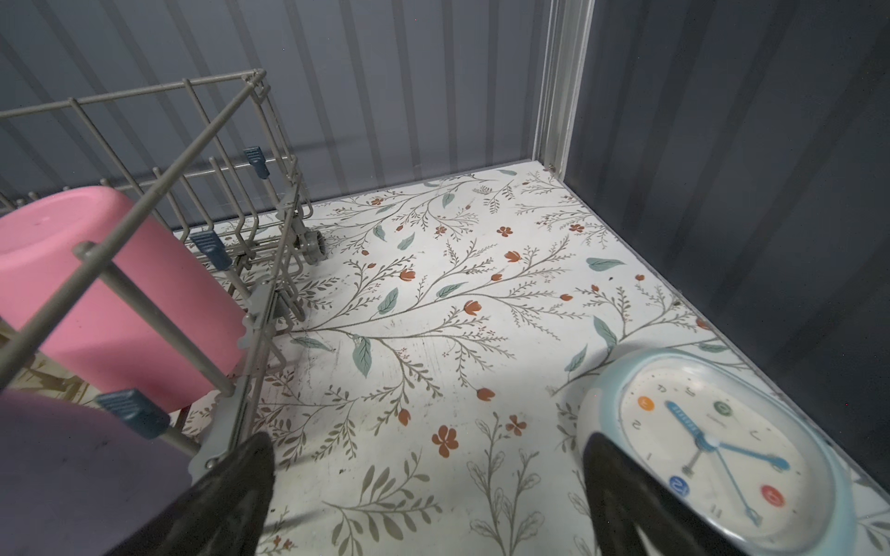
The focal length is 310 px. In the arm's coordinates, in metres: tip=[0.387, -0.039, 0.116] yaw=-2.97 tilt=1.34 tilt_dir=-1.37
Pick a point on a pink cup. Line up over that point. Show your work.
Pink cup: at (103, 342)
Where the gripper would land: (443, 540)
Error right in the picture ≈ -0.148 m
Error up in the picture ≈ 0.051 m
Picture right, in the arm's axes = (cos(yaw), sin(yaw)) = (cos(-2.97), sin(-2.97)) = (-0.985, -0.171)
Picture up, in the arm's axes = (-sin(yaw), cos(yaw)) = (0.171, -0.985)
Move = error right * picture right + error up * picture up = -0.148 * (-0.985, -0.171) + 0.051 * (0.171, -0.985) = (0.155, -0.025) m
Target = tip + move = (0.387, -0.039) + (0.155, -0.025) = (0.542, -0.064) m
Length of the move = sqrt(0.155^2 + (-0.025)^2) = 0.157 m
Lined up before the move (within 0.02 m)? 0.157 >= 0.02, so no
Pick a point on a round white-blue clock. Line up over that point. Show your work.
Round white-blue clock: at (730, 450)
Where the gripper would land: (443, 540)
Error right in the picture ≈ 0.142 m
Error up in the picture ≈ 0.023 m
Picture right, in the arm's axes = (cos(yaw), sin(yaw)) = (cos(-2.97), sin(-2.97)) = (-0.985, -0.171)
Picture up, in the arm's axes = (-sin(yaw), cos(yaw)) = (0.171, -0.985)
Move = error right * picture right + error up * picture up = 0.142 * (-0.985, -0.171) + 0.023 * (0.171, -0.985) = (-0.136, -0.047) m
Target = tip + move = (0.387, -0.039) + (-0.136, -0.047) = (0.251, -0.086) m
Length of the move = sqrt((-0.136)^2 + (-0.047)^2) = 0.144 m
Lined up before the move (within 0.02 m)? 0.144 >= 0.02, so no
